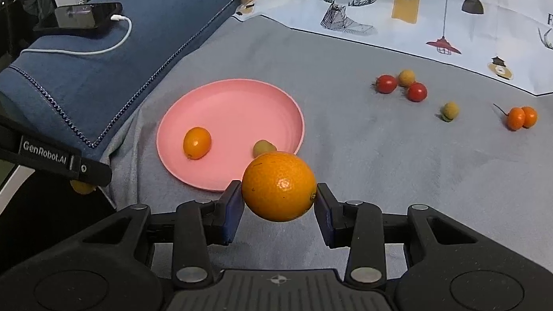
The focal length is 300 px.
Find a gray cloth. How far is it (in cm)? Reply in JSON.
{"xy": [525, 187], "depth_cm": 30.8}
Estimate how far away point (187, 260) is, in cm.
6.3
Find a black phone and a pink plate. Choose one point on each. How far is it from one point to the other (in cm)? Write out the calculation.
Black phone: at (89, 19), depth ≈ 34.9 cm
Pink plate: at (241, 112), depth ≈ 43.0 cm
Offset across the image ≈ 25.9 cm
Depth offset = 43.0 − 34.9 = 8.1 cm
Straight-line distance = √(offset across the image² + depth offset²) = √(25.9² + 8.1²) = 27.1 cm
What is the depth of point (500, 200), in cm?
30.3
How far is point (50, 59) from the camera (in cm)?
30.4
